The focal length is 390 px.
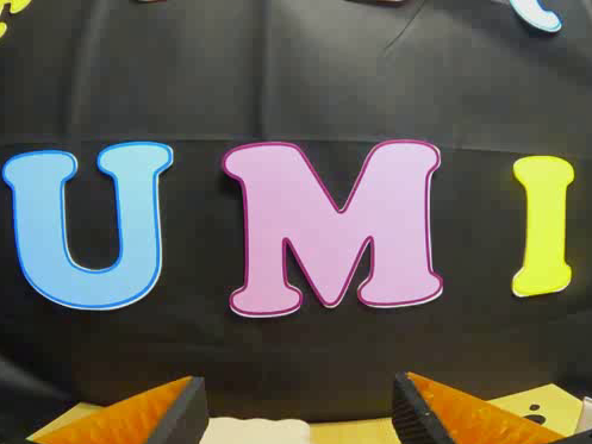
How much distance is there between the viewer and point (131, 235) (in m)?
0.591

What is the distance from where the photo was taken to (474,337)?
64.9cm

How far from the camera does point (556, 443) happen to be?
0.200 ft

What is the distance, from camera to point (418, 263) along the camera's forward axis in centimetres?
61.7

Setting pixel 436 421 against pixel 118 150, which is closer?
pixel 436 421

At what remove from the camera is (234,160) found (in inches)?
23.32

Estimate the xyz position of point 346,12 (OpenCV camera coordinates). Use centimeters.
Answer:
(9.1, -44.5, 62.1)

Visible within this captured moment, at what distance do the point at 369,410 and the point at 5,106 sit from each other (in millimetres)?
998

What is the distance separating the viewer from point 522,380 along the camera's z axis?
676 mm

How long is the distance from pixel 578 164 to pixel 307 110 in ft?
1.880

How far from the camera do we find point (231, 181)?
599 millimetres

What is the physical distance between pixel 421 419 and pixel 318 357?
57.3 cm

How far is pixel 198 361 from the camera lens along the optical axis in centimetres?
63.4

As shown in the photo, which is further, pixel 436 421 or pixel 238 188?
pixel 238 188

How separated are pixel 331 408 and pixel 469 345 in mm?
304

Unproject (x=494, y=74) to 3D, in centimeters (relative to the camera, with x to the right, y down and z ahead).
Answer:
(39.2, -32.9, 63.8)

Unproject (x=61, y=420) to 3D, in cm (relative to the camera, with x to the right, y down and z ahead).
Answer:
(-53.4, 51.7, 63.9)

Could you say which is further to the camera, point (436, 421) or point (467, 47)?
point (467, 47)

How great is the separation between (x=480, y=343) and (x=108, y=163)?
767 mm

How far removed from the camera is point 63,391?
694mm

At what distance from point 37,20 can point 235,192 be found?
613 mm
